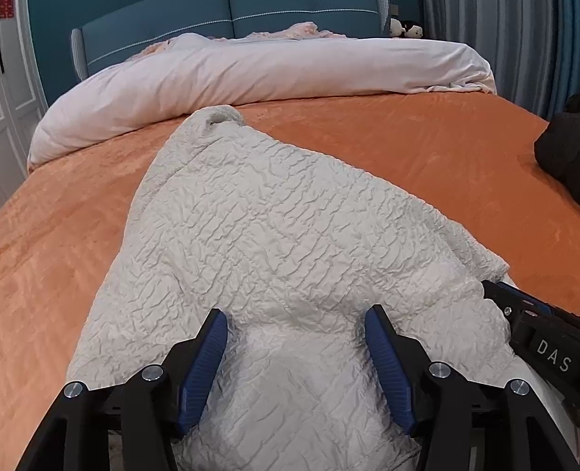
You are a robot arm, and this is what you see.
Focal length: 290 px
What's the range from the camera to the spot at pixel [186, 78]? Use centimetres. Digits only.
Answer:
70.0
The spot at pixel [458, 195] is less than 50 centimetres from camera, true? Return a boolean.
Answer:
true
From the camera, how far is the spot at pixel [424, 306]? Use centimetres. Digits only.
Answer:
12.4
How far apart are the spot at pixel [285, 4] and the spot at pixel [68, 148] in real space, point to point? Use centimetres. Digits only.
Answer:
136.4
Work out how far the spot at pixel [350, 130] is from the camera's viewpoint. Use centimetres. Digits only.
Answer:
51.5
